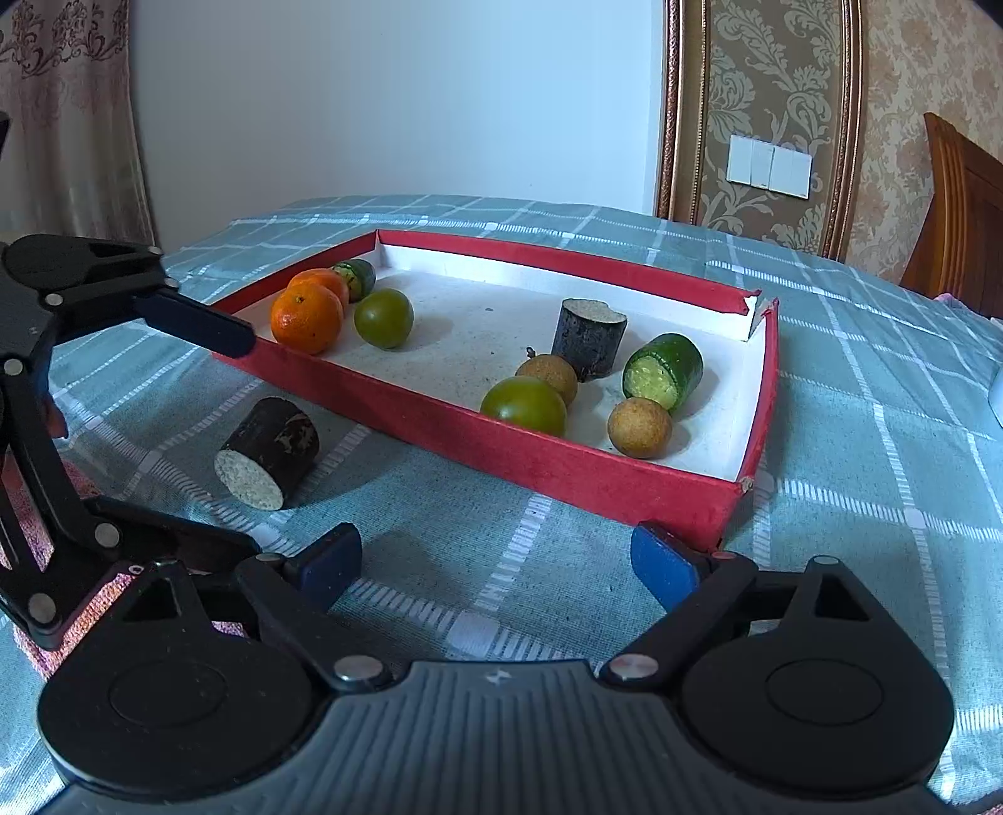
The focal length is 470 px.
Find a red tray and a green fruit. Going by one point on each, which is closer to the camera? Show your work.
Red tray: pixel (482, 270), depth ≈ 34.3 cm
Green fruit: pixel (527, 403), depth ≈ 17.4 cm
Depths: 17.4 < 34.3
Closer: green fruit
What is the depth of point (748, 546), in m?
0.153
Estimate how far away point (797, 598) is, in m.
0.069
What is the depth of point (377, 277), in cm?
36.6
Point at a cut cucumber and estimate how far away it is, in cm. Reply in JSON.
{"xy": [663, 372], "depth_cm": 19.9}
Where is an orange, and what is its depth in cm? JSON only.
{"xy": [308, 315], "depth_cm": 24.2}
